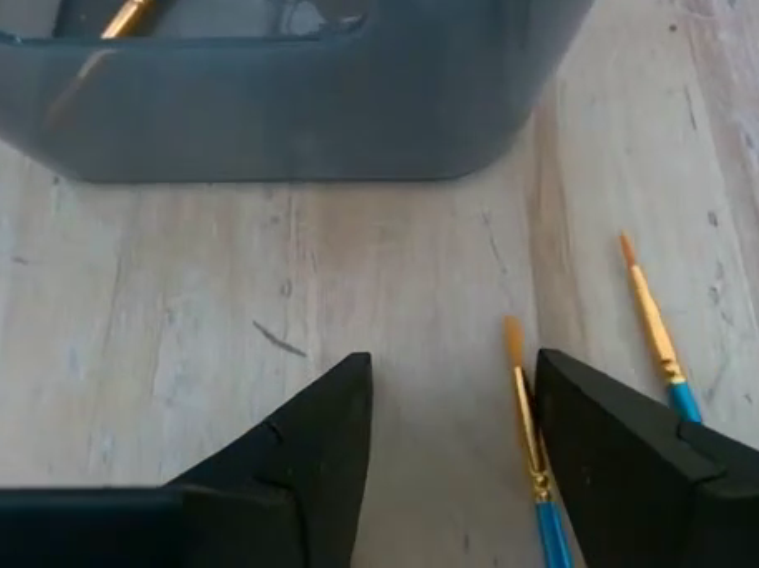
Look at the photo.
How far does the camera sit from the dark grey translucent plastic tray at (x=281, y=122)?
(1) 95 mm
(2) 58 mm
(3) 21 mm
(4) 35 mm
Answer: 1
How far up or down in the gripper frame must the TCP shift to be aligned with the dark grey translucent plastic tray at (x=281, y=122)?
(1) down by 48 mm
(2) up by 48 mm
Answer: 2
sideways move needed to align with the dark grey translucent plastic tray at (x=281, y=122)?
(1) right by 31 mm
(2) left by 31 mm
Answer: 2
